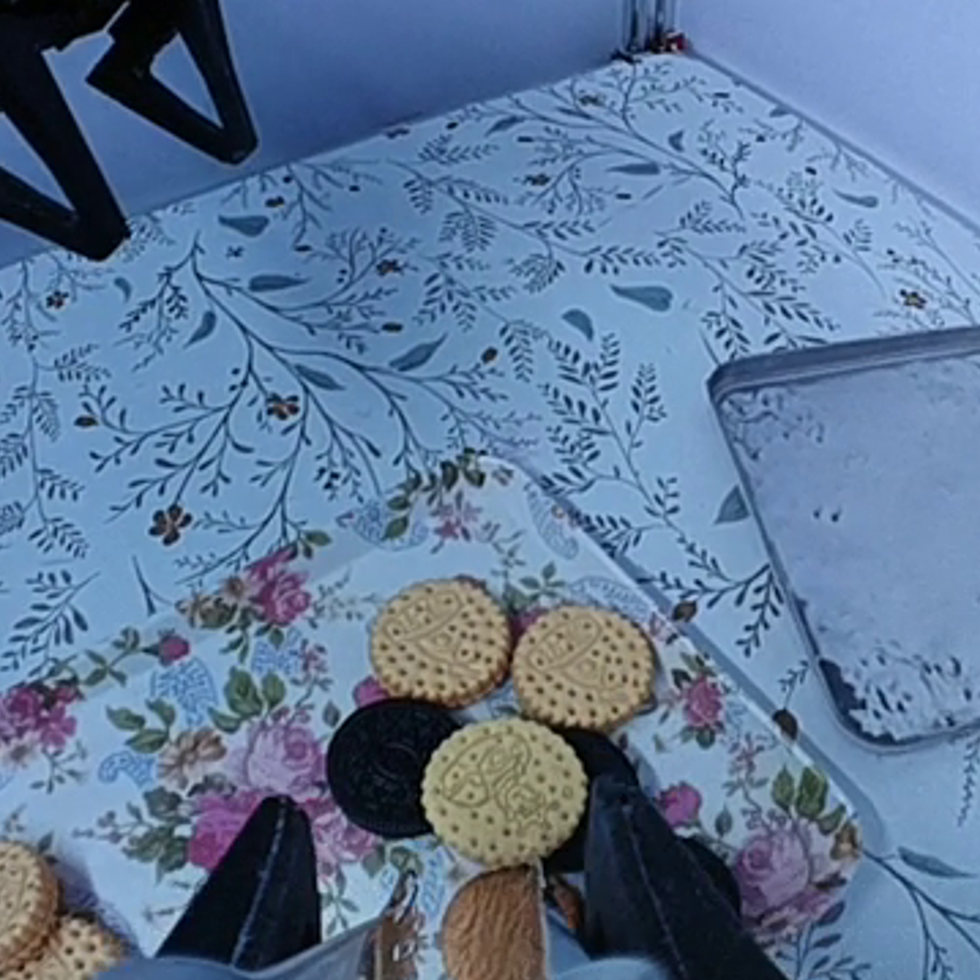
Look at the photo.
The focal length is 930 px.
Is the floral tray at pixel column 129, row 757 within 100 mm of the gripper's fingertips in a straight line?

no

Is the golden round biscuit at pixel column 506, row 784 positioned on the right or on the left of the floral tray at pixel column 129, row 757, as seen in the image?

right

